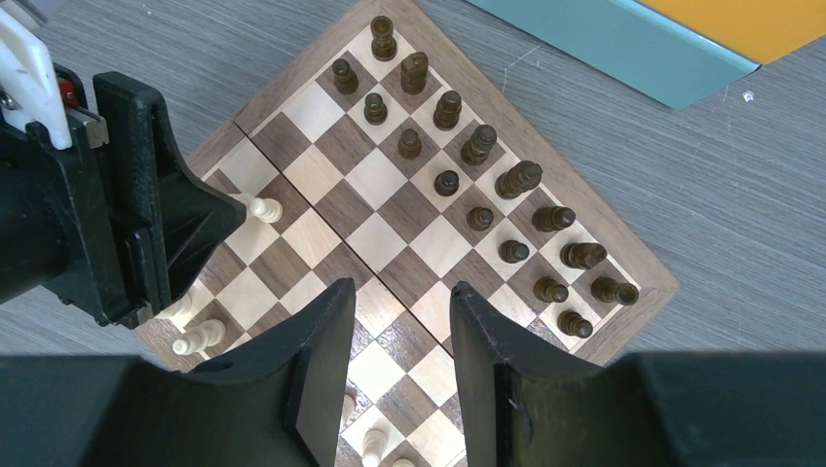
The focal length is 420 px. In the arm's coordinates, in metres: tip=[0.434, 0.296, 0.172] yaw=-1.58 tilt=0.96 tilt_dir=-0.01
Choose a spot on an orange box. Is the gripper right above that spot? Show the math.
Orange box: pixel (760, 24)
Spot straight below the gripper: (403, 283)
Gap right in the picture ≈ 0.174 m
Gap up in the picture ≈ 0.126 m
Picture right, in the arm's axes = (cos(yaw), sin(yaw)) = (cos(-1.58), sin(-1.58)) = (-0.009, -1.000)
Picture up, in the arm's axes = (-sin(yaw), cos(yaw)) = (1.000, -0.009)
Move = gap right × picture right + gap up × picture up = 0.174 × (-0.009, -1.000) + 0.126 × (1.000, -0.009) = (0.124, -0.175) m
Goal = tip + move = (0.434, 0.296) + (0.124, -0.175) = (0.558, 0.121) m
Length of the move = √(0.124² + (-0.175)²) = 0.214 m
Lined up (within 0.02 m)? 0.214 ≥ 0.02, so no
